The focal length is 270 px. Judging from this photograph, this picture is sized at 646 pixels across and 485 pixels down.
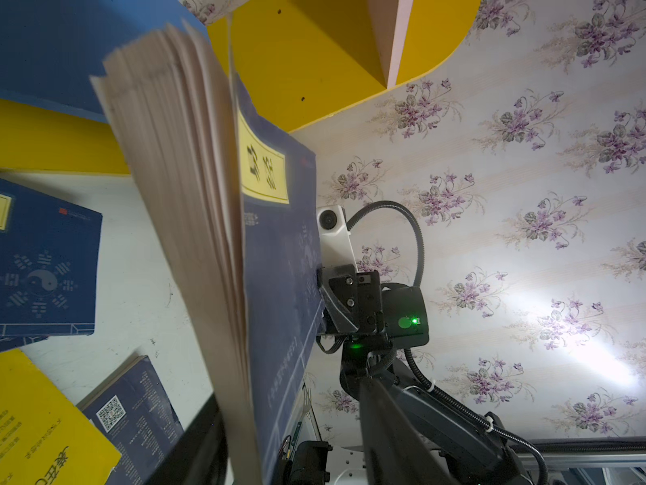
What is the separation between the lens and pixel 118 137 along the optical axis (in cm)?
6.0

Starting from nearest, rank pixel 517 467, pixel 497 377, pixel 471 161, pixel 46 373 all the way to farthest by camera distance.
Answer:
1. pixel 46 373
2. pixel 517 467
3. pixel 471 161
4. pixel 497 377

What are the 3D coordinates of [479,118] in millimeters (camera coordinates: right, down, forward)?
(357, -267, 656)

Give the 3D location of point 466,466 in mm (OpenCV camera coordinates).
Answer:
(198, 292, 401)

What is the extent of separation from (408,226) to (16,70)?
27.75 inches

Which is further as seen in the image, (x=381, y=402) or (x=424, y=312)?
(x=424, y=312)

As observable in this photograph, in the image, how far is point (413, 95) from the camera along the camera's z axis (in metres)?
0.669

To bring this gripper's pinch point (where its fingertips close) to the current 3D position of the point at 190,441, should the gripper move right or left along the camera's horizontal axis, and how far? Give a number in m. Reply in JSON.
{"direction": "left", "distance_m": 0.023}

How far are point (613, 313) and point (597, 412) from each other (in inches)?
8.93

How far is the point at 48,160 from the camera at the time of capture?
0.927 feet

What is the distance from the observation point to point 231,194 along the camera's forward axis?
6.6cm

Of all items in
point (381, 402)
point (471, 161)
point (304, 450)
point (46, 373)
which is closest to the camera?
point (381, 402)

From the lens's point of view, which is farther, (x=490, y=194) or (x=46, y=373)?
(x=490, y=194)

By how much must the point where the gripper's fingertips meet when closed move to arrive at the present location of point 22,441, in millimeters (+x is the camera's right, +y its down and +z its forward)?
(-238, 103, 109)

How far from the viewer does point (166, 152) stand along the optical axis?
6.0 centimetres

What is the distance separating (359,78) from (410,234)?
0.413m

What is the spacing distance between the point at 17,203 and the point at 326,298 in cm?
30.2

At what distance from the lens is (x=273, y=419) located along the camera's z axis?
88 millimetres

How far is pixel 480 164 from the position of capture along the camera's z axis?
0.671m

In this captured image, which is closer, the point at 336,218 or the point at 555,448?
the point at 336,218

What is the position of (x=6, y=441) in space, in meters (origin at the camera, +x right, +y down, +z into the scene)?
(-0.251, 0.148, 0.195)

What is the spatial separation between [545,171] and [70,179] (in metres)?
0.881

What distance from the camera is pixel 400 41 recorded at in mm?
282

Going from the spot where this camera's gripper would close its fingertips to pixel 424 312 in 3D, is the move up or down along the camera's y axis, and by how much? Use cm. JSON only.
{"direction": "down", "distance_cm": 3.1}

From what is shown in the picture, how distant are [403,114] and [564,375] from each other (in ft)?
2.286

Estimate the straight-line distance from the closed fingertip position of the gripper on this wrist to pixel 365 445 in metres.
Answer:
0.027

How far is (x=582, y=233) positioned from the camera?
25.93 inches
